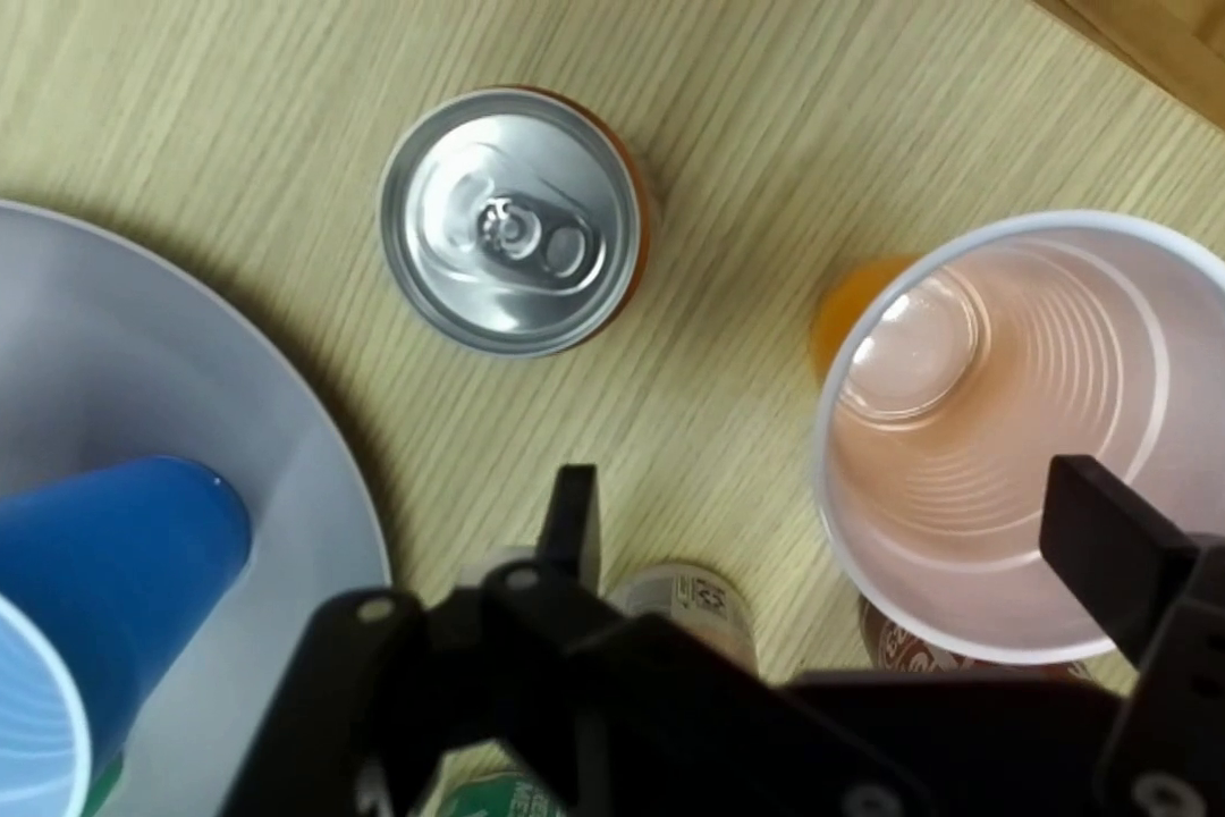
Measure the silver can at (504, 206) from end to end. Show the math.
Real size ≈ 5.4 cm
Endpoints: (433, 111), (598, 331)
Apparent size = √((598 − 433)² + (331 − 111)²) = 275 px
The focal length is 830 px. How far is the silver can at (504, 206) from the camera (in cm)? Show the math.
Distance = focal length × real size ÷ apparent size = 830 × 5.4 ÷ 275 = 16.3 cm
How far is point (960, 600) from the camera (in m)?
0.187
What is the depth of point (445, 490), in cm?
29.8
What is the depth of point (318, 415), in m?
0.284
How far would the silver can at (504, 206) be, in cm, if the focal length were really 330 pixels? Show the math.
Distance = focal length × real size ÷ apparent size = 330 × 5.4 ÷ 275 = 6.5 cm
